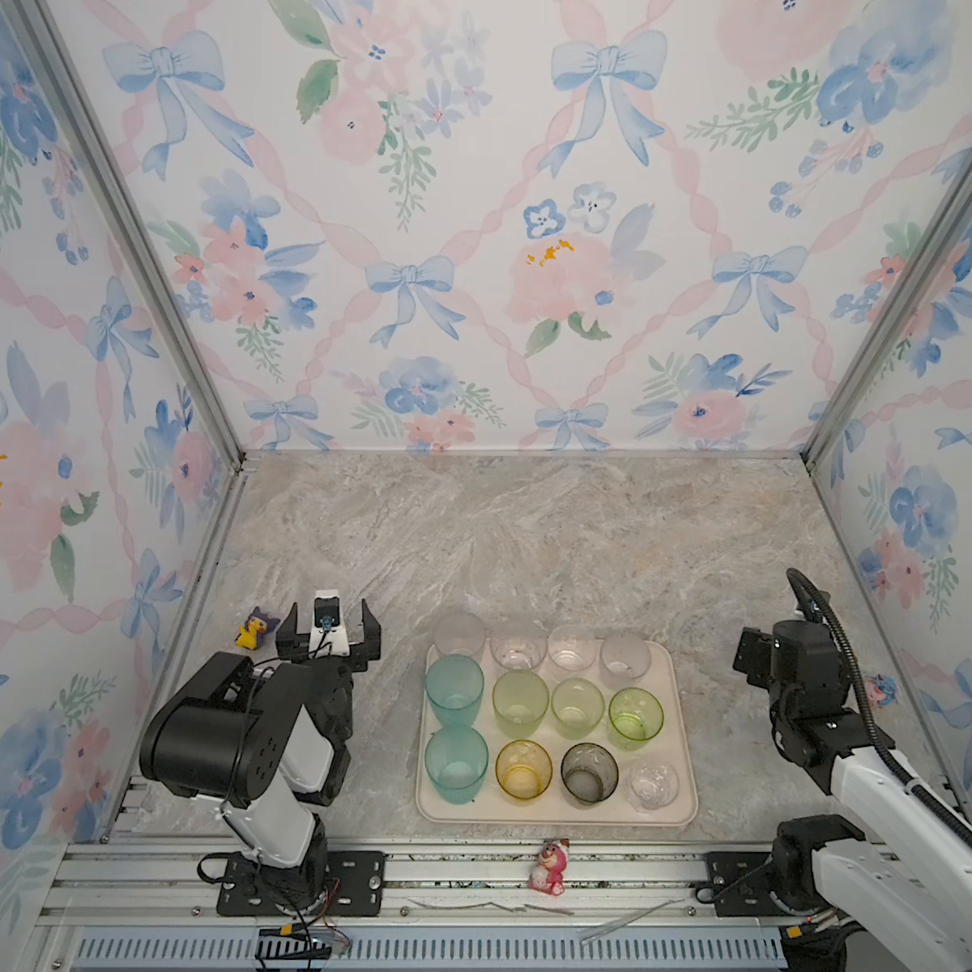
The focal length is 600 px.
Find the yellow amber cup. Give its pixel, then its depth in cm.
(525, 769), 84.0 cm
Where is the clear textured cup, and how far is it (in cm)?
(458, 636), 94.8 cm
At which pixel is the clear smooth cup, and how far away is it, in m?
(515, 648), 0.961 m
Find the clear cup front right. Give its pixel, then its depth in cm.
(667, 609), 102.1 cm
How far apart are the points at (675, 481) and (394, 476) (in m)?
0.562
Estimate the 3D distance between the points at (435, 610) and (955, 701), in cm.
80.0
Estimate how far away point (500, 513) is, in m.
1.154
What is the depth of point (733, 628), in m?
0.999
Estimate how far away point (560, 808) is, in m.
0.814
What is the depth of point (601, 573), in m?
1.066
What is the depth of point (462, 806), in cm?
80.9
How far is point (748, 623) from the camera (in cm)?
100.7
